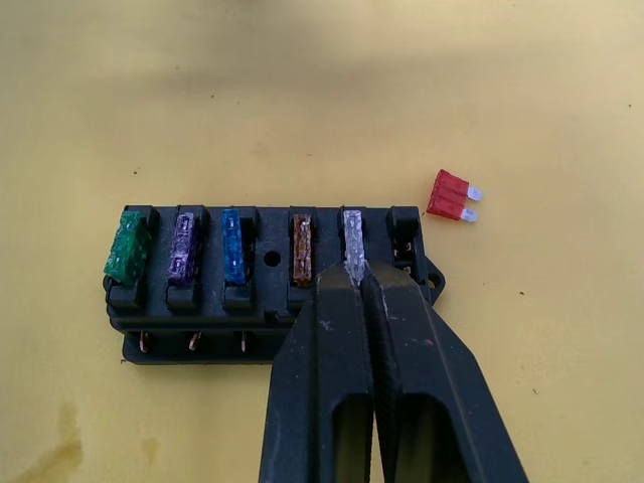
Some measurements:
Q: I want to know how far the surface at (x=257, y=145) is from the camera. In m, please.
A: about 0.170m
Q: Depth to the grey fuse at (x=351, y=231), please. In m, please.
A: about 0.115m
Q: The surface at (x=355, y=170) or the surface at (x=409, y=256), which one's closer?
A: the surface at (x=409, y=256)
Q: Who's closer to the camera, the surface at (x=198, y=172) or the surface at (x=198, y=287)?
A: the surface at (x=198, y=287)
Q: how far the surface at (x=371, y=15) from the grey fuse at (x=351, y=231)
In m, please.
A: about 0.150m
